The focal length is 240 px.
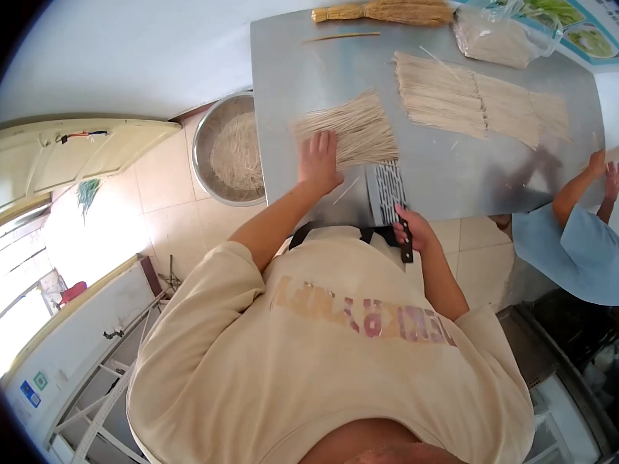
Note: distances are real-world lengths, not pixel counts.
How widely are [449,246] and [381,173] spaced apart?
1207 mm

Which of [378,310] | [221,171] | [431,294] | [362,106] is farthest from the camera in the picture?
[221,171]

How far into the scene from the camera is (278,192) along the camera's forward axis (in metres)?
0.651

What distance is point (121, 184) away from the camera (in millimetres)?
1513

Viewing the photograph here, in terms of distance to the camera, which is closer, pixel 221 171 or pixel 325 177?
pixel 325 177

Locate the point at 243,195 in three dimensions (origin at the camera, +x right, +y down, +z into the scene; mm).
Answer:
(-424, -229, 1467)

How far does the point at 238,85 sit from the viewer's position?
1151 mm

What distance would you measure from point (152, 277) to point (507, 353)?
221.9 centimetres

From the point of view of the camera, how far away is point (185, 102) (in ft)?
3.850

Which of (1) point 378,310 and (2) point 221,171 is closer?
(1) point 378,310

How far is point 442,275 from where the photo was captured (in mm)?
472

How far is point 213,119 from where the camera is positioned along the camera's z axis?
1.400 m

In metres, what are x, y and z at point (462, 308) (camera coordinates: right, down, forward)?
(0.324, 0.166, 0.414)

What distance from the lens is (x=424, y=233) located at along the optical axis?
0.526m

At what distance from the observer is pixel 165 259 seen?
1.655 m

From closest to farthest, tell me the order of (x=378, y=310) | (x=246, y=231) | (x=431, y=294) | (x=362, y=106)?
(x=378, y=310) → (x=246, y=231) → (x=431, y=294) → (x=362, y=106)

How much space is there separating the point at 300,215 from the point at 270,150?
0.245m

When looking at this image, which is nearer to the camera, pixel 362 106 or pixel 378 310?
pixel 378 310

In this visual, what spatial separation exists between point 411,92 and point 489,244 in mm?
1431

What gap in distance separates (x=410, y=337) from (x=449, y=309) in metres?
0.265

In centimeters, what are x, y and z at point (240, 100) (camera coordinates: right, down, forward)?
(-48.9, -88.9, 140.0)

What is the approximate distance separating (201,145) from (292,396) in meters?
1.607

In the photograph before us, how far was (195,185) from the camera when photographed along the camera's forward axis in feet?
4.902
